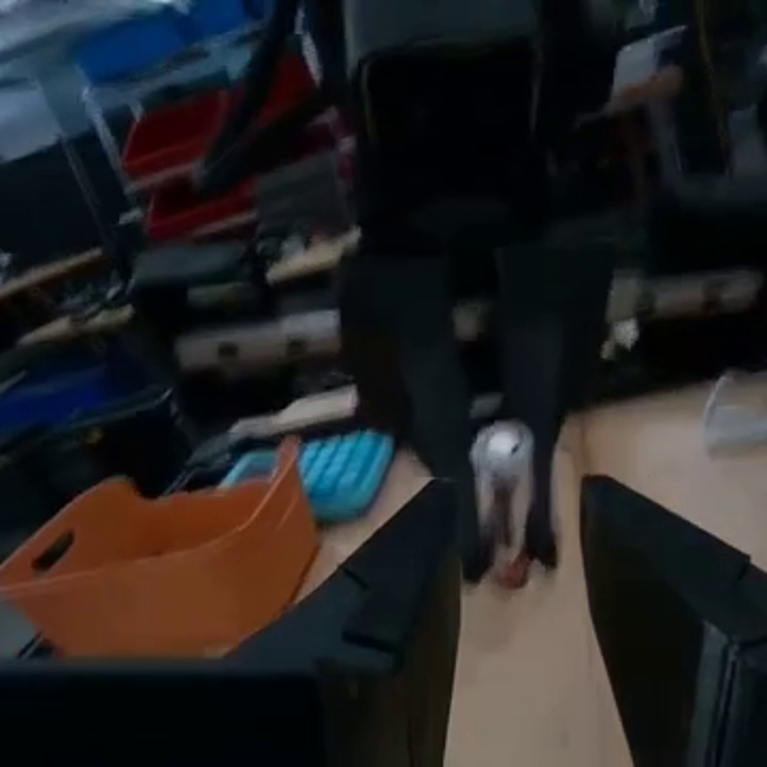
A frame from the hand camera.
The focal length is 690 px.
Does the TCP fall short of the battery at pixel (503, 474) after 0.52 in along its heading? Answer in JSON.
=> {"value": true}
